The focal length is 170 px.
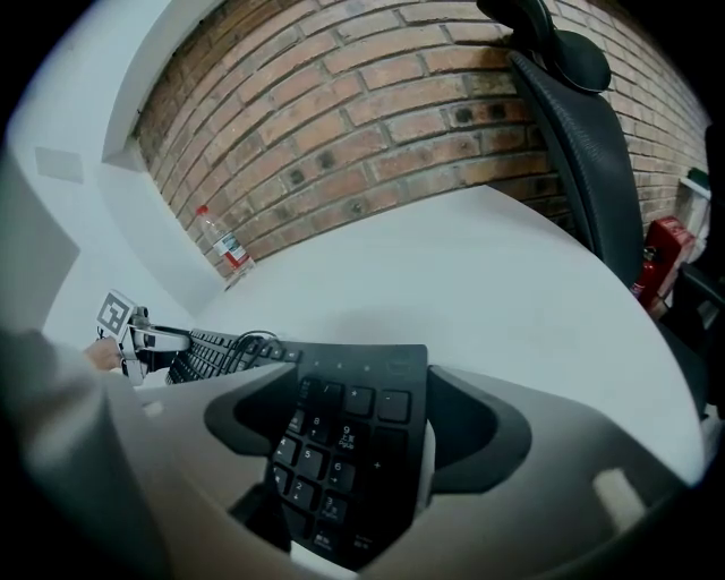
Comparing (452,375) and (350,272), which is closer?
(452,375)

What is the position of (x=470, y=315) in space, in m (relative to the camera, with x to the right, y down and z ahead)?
(0.082, 0.023, 0.118)

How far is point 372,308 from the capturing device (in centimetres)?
16.6

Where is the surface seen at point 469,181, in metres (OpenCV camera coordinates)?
(0.223, -0.218, 0.295)

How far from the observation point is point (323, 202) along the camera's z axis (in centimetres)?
36.5

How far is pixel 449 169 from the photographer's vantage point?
28.7 cm

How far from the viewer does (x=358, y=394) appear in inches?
3.90

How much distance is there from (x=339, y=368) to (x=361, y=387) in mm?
19

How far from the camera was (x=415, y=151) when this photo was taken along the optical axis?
0.905 feet

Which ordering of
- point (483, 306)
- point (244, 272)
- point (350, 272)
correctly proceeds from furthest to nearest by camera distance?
point (244, 272) → point (350, 272) → point (483, 306)

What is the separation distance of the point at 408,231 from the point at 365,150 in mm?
196

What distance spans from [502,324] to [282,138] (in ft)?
1.515

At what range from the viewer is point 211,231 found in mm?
345

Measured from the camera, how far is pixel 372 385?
0.329ft

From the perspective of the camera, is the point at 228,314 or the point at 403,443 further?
the point at 228,314

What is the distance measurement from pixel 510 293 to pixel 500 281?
0.052 feet

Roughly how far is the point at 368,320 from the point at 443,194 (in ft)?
1.068

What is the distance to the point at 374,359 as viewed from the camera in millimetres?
98

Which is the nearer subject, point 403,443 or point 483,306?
point 403,443

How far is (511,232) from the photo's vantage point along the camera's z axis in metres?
0.161

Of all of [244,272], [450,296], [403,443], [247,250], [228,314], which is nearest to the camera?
[403,443]

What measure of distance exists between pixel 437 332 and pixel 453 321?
0.051 feet

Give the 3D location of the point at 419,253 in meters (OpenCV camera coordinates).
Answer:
(0.069, -0.040, 0.202)
